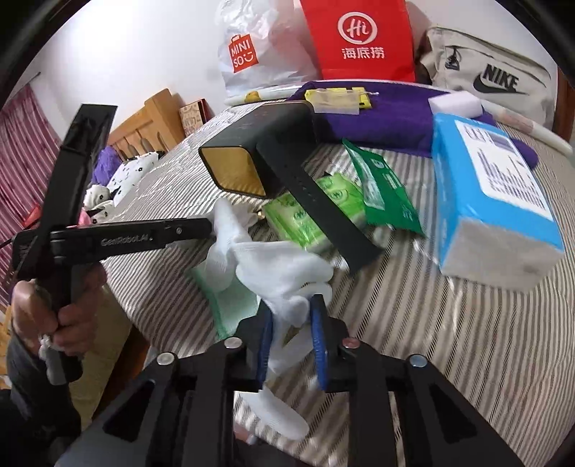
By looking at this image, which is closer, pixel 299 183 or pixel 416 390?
pixel 416 390

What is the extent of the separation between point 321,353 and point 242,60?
59.7cm

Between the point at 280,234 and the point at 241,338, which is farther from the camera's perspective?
the point at 280,234

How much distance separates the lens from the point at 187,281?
179mm

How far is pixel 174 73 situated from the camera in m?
0.64

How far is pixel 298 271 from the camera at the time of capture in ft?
0.40

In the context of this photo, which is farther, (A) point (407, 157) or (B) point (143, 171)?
(B) point (143, 171)

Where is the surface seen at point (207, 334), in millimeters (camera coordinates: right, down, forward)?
(-62, 66, 144)

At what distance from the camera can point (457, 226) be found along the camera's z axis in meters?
0.09

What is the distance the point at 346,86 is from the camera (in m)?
0.34

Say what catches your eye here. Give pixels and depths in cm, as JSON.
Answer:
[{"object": "wooden headboard", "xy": [151, 122], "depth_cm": 81.6}, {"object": "white cloth", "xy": [280, 273], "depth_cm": 12.2}]

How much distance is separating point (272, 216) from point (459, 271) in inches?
5.46

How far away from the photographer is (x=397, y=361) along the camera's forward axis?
0.230ft

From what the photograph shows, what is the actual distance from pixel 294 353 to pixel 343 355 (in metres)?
0.05

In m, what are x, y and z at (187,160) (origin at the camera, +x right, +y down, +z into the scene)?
(-0.193, -0.156, 0.356)

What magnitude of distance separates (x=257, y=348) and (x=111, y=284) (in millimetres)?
250

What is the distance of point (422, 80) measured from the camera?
1.106 ft

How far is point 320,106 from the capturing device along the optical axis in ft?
0.92
